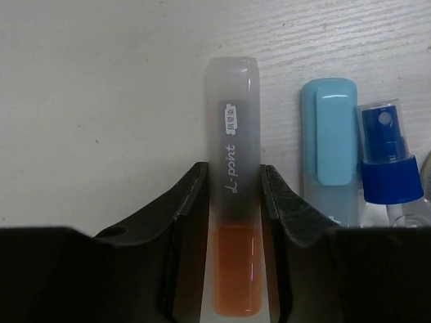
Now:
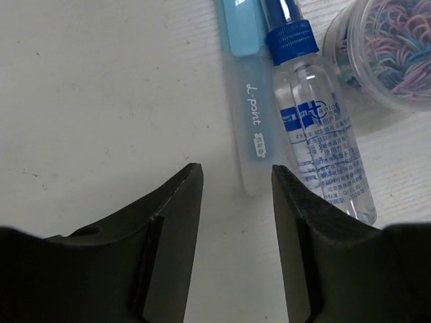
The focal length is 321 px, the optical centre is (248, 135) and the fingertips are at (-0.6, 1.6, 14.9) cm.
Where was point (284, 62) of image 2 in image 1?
[379, 204]
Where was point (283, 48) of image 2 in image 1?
[381, 190]
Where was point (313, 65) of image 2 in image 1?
[416, 215]
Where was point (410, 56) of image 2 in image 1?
out of view
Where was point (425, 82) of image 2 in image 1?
out of view
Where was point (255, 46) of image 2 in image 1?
[347, 177]
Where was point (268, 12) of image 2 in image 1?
[367, 140]
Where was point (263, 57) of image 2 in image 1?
[352, 186]
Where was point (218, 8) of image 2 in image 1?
[308, 126]
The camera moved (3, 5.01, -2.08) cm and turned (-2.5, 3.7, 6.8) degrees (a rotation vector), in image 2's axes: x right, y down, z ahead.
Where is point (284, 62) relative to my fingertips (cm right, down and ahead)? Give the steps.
Same point in image 1: (379, 204)
Lens distortion: small
With the camera's turn undone = (379, 204) rotated by (2.5, -3.7, -6.8) degrees = (361, 174)
Shift in y = 174 - 62 = 112 px
Pixels from centre = 174 - 135 = 39 px
Depth = (focal length * move down - pixels from centre * move ahead) / shift = (321 * 5.01 - 39 * (-2.08)) / 112 = (1608.21 - (-81.12)) / 112 = 1689.33 / 112 = 15.1 cm
Right of the camera = (x - centre x) * depth / focal length = (284 - 248) * 15.1 / 321 = 1.7 cm
Down from the camera = (y - centre y) * depth / focal length = (62 - 135) * 15.1 / 321 = -3.4 cm
Offset = (right, down, depth) - fingertips = (1.7, -3.4, 15.1) - (-0.6, 1.6, 14.9) = (2.3, -5.0, 0.2) cm
Between the fingers? no
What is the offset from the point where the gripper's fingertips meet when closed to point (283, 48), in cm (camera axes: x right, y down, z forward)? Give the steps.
Same point in image 1: (381, 190)
Lens distortion: small
With the camera's turn undone = (381, 190) rotated by (2.5, -3.7, -6.8) degrees = (361, 160)
Shift in y = 160 - 48 = 112 px
Pixels from centre = 160 - 135 = 25 px
Depth = (focal length * move down - pixels from centre * move ahead) / shift = (321 * 5.01 - 25 * (-2.08)) / 112 = (1608.21 - (-52)) / 112 = 1660.21 / 112 = 14.8 cm
Right of the camera = (x - centre x) * depth / focal length = (283 - 248) * 14.8 / 321 = 1.6 cm
Down from the camera = (y - centre y) * depth / focal length = (48 - 135) * 14.8 / 321 = -4.0 cm
Offset = (right, down, depth) - fingertips = (1.6, -4.0, 14.8) - (-0.6, 1.6, 14.9) = (2.2, -5.6, -0.1) cm
Between the fingers? no
